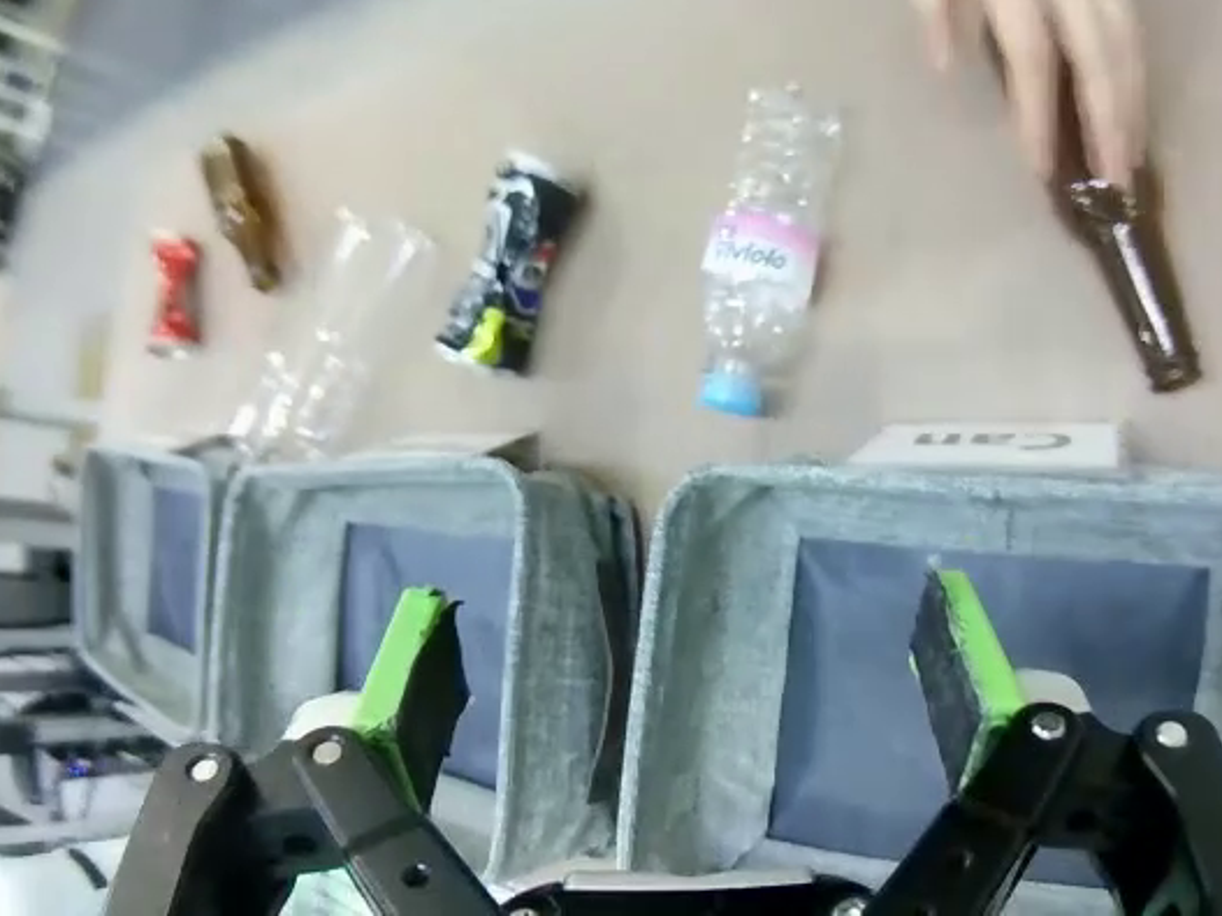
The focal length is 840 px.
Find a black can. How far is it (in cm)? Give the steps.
Position in the image: (511, 263)
Edge pixels: (477, 366), (549, 170)
Apparent span = sqrt((549 - 477)^2 + (366 - 170)^2) = 209 px
Actual span ≈ 12.3 cm
Depth = focal length * actual span / apparent span = 840 * 12.3 / 209 = 49.4 cm
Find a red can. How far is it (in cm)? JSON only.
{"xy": [170, 291], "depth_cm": 72.4}
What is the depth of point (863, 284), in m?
0.421
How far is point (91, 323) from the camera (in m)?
2.677
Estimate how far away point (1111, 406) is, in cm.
35.1
